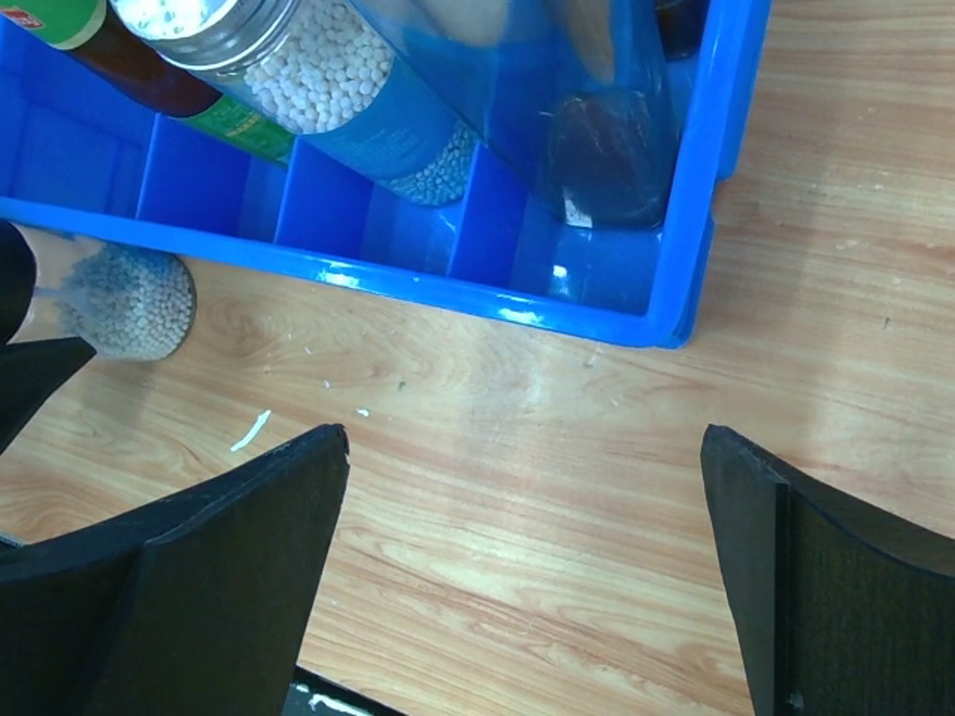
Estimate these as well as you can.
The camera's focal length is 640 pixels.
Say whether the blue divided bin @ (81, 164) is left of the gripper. Yes
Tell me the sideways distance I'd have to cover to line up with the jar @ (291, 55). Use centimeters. Left: 6.8 cm
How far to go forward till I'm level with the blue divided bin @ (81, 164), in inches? About 8.4 in
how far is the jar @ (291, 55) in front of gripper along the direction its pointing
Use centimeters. About 10.2 cm
